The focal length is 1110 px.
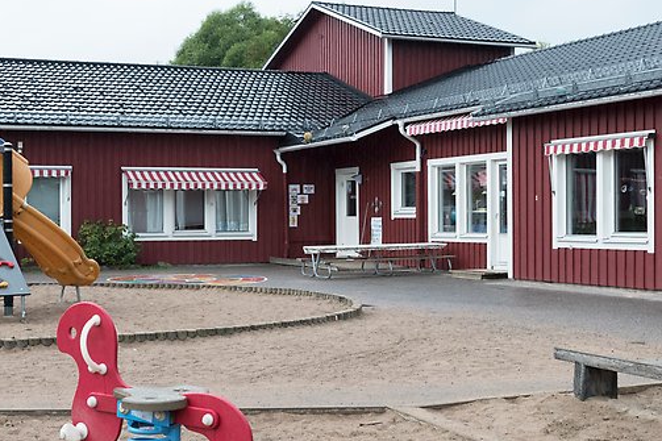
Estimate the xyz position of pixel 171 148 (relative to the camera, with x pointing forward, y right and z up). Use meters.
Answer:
(25.12, -3.64, 1.65)

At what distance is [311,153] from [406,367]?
18.2 meters

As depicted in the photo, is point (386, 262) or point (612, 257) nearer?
point (612, 257)

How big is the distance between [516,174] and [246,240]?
8.46 meters

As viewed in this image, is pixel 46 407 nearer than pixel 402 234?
Yes

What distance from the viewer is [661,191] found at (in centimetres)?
1627

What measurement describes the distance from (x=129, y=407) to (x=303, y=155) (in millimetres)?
22346

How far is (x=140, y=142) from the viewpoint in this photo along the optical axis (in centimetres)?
2482

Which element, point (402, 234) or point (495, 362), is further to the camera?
point (402, 234)

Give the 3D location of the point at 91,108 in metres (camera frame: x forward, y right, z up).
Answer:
(24.88, -5.44, 2.54)

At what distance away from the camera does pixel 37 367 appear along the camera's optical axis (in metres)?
9.00

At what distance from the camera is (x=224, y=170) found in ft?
84.2

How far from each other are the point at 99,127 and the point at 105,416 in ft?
64.7

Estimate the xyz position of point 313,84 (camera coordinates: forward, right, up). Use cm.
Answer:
(2970, -48, 362)

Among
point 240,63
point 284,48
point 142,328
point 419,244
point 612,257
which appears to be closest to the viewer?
point 142,328

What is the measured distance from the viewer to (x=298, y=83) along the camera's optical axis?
97.0ft

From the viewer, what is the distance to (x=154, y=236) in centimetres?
2491

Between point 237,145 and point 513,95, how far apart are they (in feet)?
26.4

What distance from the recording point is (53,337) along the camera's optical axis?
1045 centimetres

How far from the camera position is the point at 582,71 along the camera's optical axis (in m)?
20.3

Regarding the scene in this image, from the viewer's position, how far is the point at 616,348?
10.0 meters

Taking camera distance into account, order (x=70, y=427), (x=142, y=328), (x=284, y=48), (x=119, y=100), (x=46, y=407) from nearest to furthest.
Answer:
(x=70, y=427) < (x=46, y=407) < (x=142, y=328) < (x=119, y=100) < (x=284, y=48)

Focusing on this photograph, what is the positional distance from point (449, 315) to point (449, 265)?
842 cm
